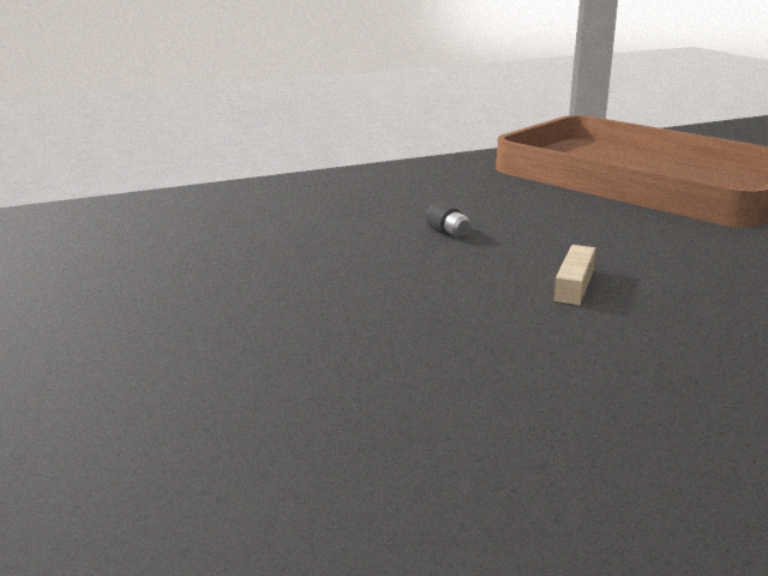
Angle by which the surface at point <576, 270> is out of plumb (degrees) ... 90
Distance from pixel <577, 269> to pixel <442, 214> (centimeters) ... 12.6
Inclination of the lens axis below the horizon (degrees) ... 24
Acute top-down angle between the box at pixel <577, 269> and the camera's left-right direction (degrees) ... 69
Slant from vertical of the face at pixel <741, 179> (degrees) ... 90
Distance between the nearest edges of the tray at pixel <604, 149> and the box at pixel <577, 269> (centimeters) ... 14.4
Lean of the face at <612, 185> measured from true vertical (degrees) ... 0
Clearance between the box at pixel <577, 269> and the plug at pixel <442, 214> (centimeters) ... 8.0
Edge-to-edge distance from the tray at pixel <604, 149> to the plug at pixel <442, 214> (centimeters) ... 14.2
